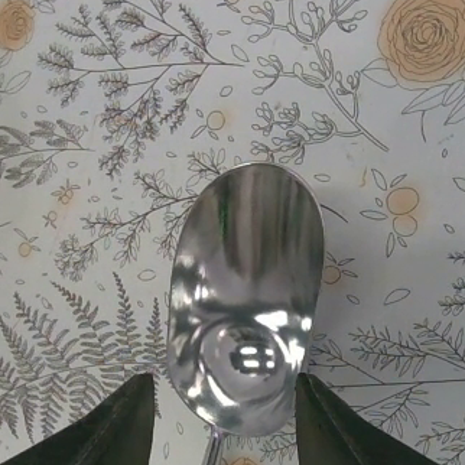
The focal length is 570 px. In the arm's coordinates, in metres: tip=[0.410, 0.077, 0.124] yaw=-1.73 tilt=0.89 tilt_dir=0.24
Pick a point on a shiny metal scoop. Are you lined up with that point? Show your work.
Shiny metal scoop: pixel (249, 263)
Spot straight below the gripper: (302, 355)
Error right in the picture: about -0.015 m
Error up in the picture: about 0.033 m
Picture right, in the arm's axes = (cos(yaw), sin(yaw)) = (cos(-1.73), sin(-1.73)) = (-0.159, -0.987)
Picture up, in the arm's axes = (-sin(yaw), cos(yaw)) = (0.987, -0.159)
Move = error right * picture right + error up * picture up = -0.015 * (-0.159, -0.987) + 0.033 * (0.987, -0.159) = (0.035, 0.010) m
New position = tip + move = (0.410, 0.077) + (0.035, 0.010) = (0.445, 0.087) m
Distance to move = sqrt(0.035^2 + 0.010^2) = 0.036 m
Lined up (within 0.02 m)? 0.036 >= 0.02, so no
